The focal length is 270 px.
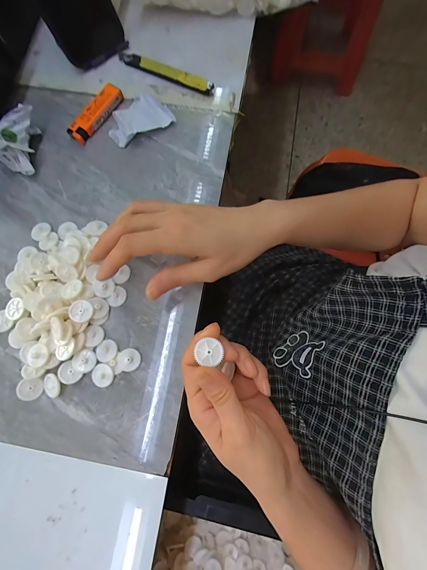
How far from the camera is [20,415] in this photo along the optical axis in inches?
10.10

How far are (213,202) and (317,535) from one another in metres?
0.31

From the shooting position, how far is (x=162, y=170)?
31.6cm

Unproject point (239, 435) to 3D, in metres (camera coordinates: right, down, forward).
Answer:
(0.018, 0.103, 0.185)

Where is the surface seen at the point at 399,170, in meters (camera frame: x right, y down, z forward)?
(0.372, -0.228, 0.541)

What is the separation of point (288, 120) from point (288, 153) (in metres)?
0.18

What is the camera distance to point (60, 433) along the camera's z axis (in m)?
0.25

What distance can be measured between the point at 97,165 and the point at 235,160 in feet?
3.07

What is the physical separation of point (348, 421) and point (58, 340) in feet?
0.86

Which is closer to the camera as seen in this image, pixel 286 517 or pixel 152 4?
pixel 286 517

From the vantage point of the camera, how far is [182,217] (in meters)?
0.23

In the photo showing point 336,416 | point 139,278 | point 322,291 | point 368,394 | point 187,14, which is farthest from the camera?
point 187,14

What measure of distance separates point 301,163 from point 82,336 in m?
1.24

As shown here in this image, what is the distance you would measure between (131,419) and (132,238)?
0.551 ft

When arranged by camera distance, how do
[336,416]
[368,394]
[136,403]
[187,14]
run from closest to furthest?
[368,394] < [336,416] < [136,403] < [187,14]

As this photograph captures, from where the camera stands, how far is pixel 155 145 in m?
0.33

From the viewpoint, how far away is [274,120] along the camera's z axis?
1256mm

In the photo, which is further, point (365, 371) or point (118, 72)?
point (118, 72)

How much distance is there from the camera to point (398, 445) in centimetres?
17.4

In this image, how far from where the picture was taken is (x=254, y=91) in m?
1.32

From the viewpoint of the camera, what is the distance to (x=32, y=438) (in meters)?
0.25

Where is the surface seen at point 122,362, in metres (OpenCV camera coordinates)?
(-0.087, 0.074, 0.260)

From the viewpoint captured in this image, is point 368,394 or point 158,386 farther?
point 158,386
